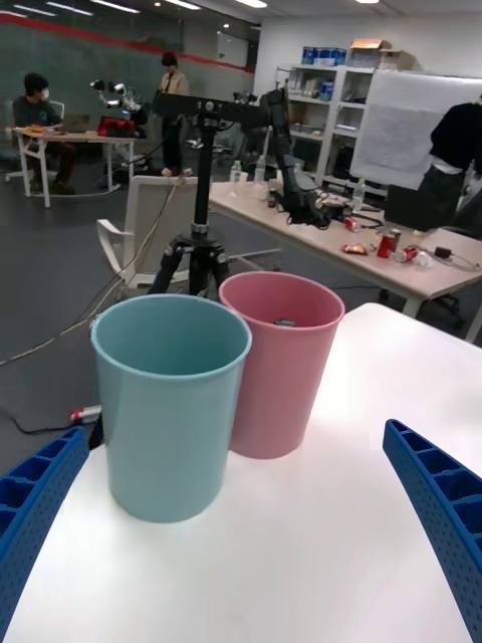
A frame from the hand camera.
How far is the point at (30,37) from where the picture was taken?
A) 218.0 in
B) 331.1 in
A
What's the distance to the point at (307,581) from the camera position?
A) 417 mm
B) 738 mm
A
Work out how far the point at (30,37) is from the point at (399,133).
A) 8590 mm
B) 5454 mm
B
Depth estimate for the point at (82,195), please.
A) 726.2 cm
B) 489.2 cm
B
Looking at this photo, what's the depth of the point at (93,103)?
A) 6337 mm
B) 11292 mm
A
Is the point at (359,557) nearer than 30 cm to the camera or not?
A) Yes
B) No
B
